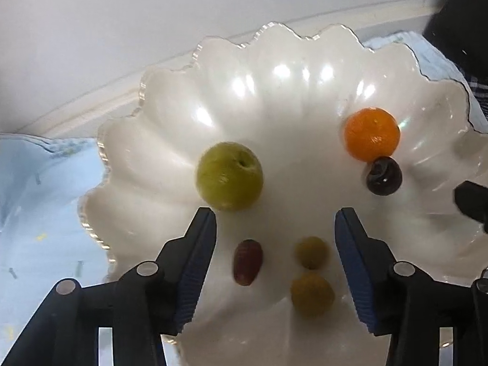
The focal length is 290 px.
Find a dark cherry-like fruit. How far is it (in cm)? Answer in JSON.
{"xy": [384, 176], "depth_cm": 19.8}
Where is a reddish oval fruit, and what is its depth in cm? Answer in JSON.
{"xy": [248, 262], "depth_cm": 17.4}
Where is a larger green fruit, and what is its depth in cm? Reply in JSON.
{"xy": [230, 176], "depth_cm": 18.4}
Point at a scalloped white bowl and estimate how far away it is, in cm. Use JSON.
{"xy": [166, 83], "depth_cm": 22.9}
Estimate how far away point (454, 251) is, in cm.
14.9
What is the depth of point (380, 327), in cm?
6.5
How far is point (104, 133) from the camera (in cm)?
18.3
